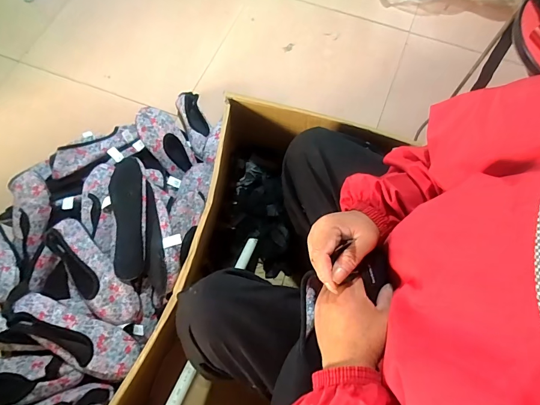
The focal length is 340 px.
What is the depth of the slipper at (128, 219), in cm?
72.0
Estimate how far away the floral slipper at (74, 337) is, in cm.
65.5
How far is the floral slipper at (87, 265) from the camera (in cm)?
69.7
